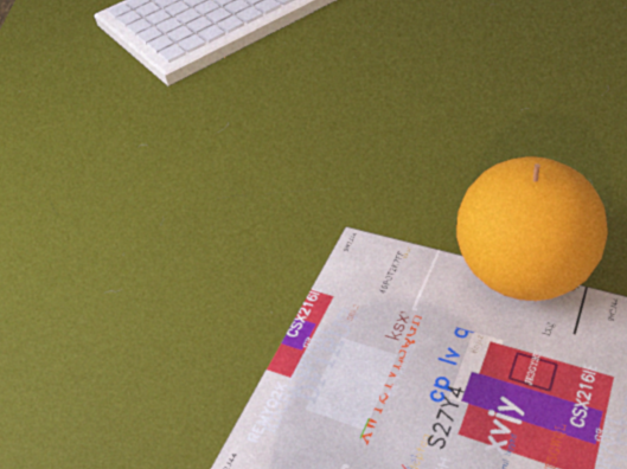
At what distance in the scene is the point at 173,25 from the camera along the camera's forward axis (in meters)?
0.63

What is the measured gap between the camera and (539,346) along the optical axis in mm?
399

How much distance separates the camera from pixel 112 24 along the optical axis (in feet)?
2.14

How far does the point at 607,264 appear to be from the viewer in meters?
0.43

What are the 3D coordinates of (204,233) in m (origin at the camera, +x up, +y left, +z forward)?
(0.001, 0.070, 0.488)

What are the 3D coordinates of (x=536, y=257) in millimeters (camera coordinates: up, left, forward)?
(-11, -110, 372)

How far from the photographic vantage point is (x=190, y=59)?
601 mm

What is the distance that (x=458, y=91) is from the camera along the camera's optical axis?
21.78 inches

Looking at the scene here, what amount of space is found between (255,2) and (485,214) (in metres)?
0.35

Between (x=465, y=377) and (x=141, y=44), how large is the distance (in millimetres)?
394

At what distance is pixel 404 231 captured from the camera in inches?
18.40

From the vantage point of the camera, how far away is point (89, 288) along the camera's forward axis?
46.9cm

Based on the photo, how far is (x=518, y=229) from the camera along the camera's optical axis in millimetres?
372

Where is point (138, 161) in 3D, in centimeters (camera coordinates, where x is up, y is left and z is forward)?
(5.2, 12.6, 54.5)
